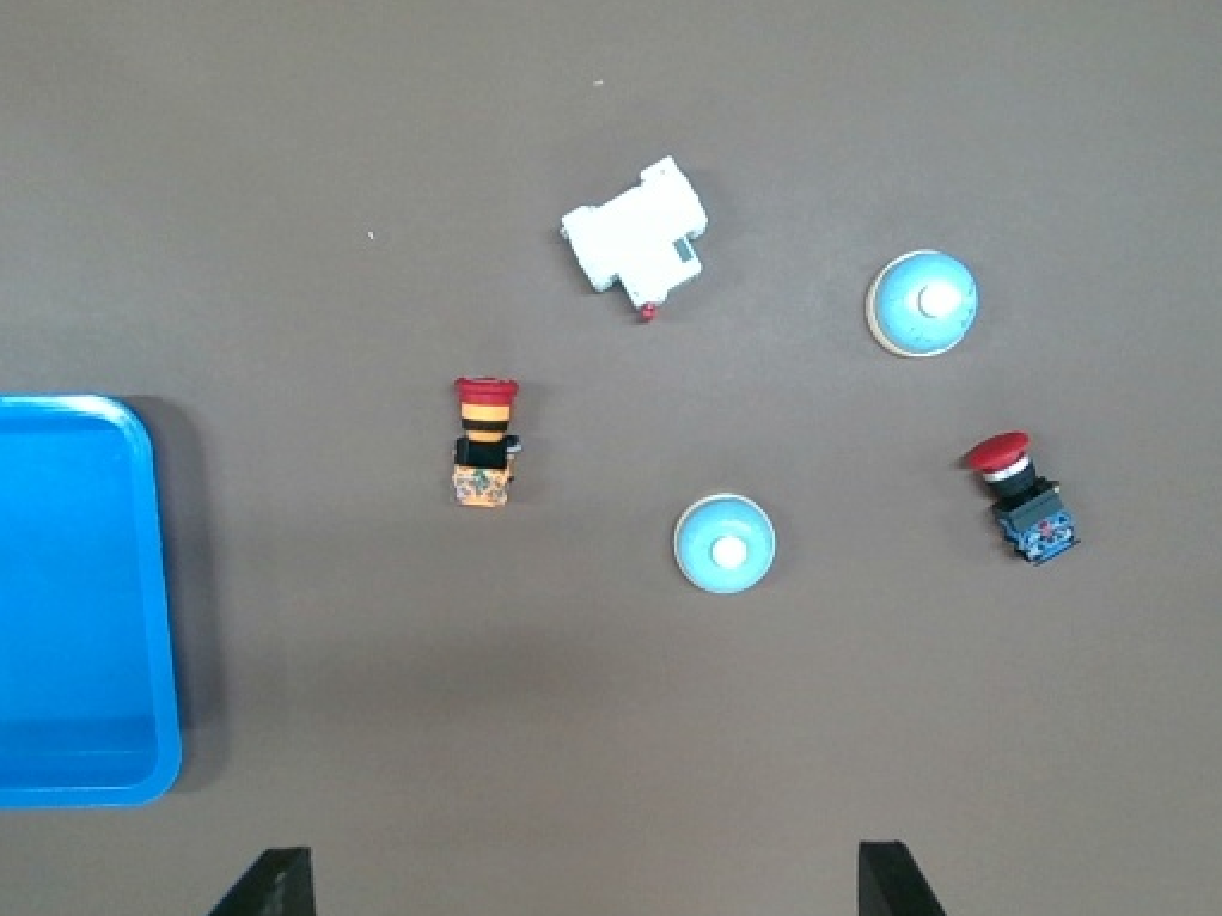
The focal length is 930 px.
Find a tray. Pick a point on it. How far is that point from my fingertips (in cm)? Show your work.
Where the fingertips would meet: pixel (585, 862), depth ≈ 16.4 cm
Tray: pixel (22, 591), depth ≈ 59.9 cm
Forward = object depth − fingertip depth = 59.9 − 16.4 = 43.5 cm
Right of the fingertips ≈ -39.7 cm
Down from the fingertips ≈ -1.6 cm
Distance = √(forward² + right² + down²) = √(43.5² + (-39.7)² + (-1.6)²) = 58.9 cm
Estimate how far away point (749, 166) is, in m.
0.562
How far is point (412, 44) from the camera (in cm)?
55.2
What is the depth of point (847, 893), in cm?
63.1
